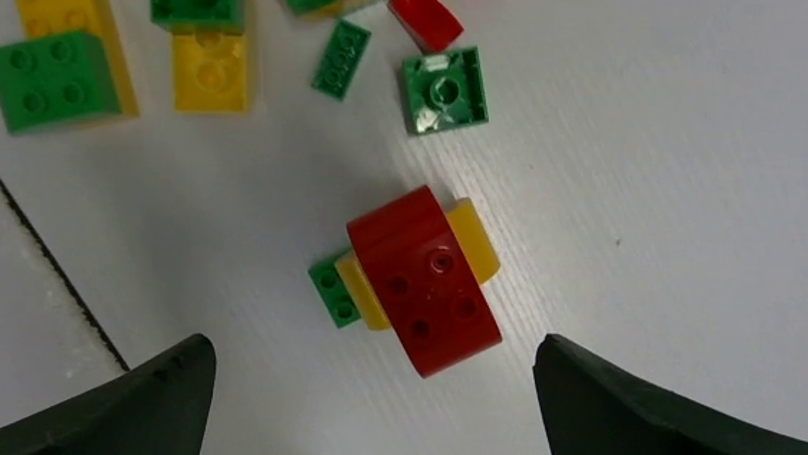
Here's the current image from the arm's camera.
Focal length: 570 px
Must the gripper travel right to line up horizontally with the green square lego @ <52, 79>, which stays where it is?
nope
is the robot's gripper to the right of the red lego @ <404, 242>?
nope
Assess: does a 20 centimetres forward motion of the gripper take the fingertips past the green square lego @ <52, 79>?
yep
